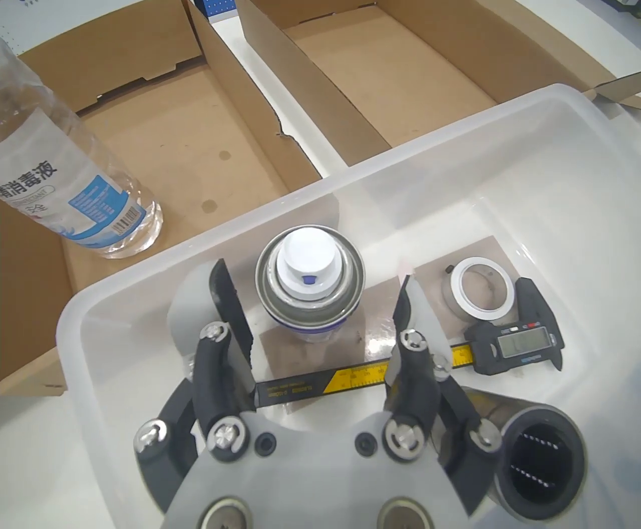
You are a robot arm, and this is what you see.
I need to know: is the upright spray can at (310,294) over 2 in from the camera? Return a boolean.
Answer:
True
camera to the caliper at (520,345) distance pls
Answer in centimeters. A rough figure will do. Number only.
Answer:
16
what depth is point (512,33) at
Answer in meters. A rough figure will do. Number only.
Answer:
0.21
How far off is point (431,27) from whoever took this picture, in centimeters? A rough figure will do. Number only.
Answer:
27
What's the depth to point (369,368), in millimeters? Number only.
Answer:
170
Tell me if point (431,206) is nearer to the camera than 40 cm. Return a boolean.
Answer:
True
